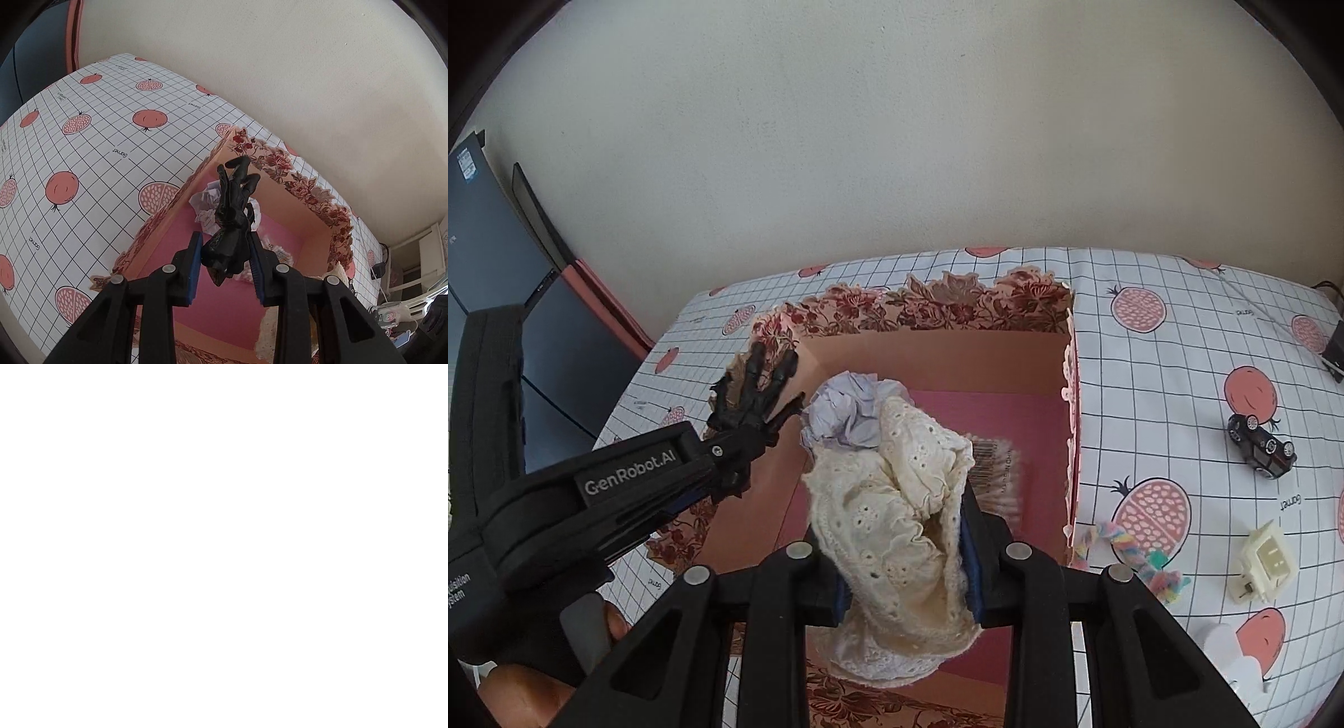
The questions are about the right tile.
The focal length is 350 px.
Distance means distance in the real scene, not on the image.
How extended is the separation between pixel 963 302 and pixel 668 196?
77.2 centimetres

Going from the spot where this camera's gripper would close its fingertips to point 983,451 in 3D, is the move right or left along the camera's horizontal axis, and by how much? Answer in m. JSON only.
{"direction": "right", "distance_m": 0.053}

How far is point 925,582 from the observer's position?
81mm

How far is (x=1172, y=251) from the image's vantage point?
1.129 feet

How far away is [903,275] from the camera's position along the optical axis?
0.431m

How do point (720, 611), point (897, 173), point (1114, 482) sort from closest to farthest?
1. point (720, 611)
2. point (1114, 482)
3. point (897, 173)

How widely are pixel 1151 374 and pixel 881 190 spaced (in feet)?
1.415

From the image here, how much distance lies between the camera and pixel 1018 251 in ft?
1.261

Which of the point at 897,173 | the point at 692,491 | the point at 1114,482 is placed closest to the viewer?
the point at 692,491

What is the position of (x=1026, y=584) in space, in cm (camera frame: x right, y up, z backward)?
(2.7, -4.2, -6.4)

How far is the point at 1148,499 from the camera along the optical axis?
0.617ft

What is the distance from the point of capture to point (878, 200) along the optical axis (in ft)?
1.529

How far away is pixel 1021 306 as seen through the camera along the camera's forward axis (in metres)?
0.202

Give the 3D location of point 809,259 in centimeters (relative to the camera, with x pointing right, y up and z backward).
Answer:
(-17.9, 26.3, -61.6)

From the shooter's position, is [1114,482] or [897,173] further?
[897,173]

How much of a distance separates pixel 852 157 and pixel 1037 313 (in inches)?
15.59

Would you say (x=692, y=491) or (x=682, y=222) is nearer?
(x=692, y=491)

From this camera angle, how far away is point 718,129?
0.395m

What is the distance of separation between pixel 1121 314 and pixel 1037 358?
0.144 m

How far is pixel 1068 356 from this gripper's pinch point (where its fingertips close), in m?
0.089

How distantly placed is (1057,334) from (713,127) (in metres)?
0.630

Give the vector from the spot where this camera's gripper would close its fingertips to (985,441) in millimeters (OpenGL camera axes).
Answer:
(54, 6, -93)

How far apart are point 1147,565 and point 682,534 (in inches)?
12.06

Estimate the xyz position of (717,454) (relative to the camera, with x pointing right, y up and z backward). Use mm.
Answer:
(-89, -29, -147)

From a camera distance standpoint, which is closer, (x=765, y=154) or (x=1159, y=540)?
(x=1159, y=540)

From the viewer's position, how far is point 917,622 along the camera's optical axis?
74 mm

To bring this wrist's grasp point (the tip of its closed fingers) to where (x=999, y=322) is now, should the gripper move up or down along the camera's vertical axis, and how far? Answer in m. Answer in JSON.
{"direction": "up", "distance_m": 0.084}
